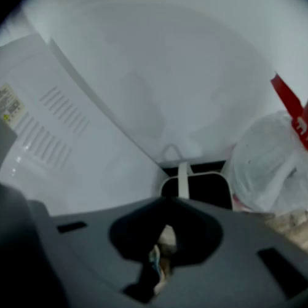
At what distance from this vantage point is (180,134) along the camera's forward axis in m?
0.286

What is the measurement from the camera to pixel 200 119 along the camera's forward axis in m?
0.226

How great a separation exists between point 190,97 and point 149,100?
0.322 ft

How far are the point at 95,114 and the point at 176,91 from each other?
0.211m

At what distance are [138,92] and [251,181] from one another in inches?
11.66

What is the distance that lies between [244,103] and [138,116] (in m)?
0.286

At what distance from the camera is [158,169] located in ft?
1.500

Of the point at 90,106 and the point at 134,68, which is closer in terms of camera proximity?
the point at 134,68

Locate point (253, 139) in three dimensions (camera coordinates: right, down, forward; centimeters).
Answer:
(18.4, -2.7, 11.4)

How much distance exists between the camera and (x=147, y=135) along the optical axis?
31.0cm

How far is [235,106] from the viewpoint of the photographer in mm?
166

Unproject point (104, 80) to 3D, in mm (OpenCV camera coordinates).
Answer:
(-118, -164, 167)

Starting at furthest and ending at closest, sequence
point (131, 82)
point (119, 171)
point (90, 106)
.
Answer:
point (119, 171) → point (90, 106) → point (131, 82)

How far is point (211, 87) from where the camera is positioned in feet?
0.486

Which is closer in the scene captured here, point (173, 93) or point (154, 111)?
point (173, 93)

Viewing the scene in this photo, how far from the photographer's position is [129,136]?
32.3 centimetres

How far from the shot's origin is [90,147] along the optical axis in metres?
0.207
